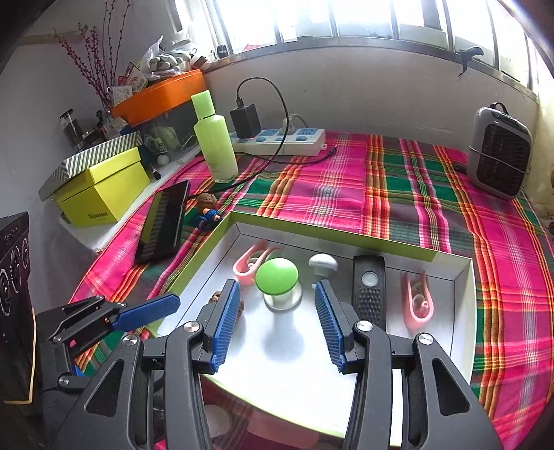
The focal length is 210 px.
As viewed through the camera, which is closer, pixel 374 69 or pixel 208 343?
pixel 208 343

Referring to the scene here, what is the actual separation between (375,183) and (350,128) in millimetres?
268

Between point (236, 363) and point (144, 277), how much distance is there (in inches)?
6.49

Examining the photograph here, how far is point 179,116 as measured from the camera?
1.465 feet

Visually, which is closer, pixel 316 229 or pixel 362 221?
pixel 316 229

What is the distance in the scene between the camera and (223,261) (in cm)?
21.9

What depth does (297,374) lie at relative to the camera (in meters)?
0.13

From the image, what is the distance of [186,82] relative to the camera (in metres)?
0.39

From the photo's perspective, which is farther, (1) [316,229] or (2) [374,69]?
(2) [374,69]

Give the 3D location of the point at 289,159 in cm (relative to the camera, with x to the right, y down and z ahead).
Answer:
(2.4, -12.5, 35.0)

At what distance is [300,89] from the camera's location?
17.02 inches

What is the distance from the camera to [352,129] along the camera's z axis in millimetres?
453

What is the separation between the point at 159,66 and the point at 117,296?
483 millimetres

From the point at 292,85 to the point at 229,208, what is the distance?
0.37 m

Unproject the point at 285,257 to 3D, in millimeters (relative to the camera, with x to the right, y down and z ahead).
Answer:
(10, 24, 208)

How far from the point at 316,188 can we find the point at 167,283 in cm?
21.7

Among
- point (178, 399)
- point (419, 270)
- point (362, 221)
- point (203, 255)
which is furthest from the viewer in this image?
point (362, 221)

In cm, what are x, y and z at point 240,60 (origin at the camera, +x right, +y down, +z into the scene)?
(-9.0, -45.0, 41.8)

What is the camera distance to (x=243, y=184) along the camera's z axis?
0.32 meters

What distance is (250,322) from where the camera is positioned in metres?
0.17

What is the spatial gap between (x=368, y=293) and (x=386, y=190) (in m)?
0.17

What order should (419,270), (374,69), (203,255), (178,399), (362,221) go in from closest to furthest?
(178,399), (419,270), (203,255), (362,221), (374,69)

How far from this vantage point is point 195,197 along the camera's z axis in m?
0.33
